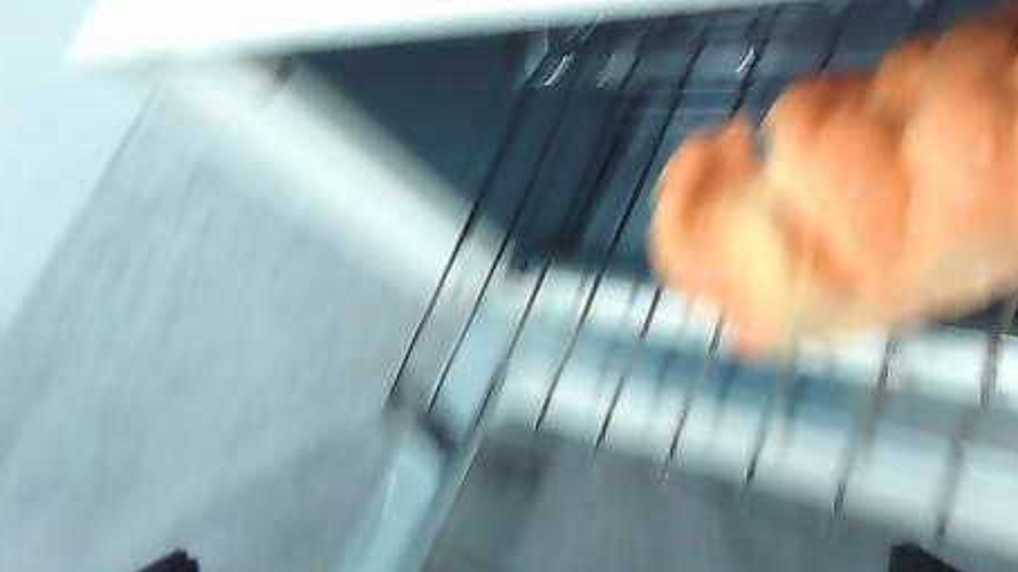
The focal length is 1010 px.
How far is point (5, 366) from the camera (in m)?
0.689
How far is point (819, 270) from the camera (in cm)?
21.5
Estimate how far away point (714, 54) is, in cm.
35.9
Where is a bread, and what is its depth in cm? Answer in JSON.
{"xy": [1005, 149], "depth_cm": 19.3}
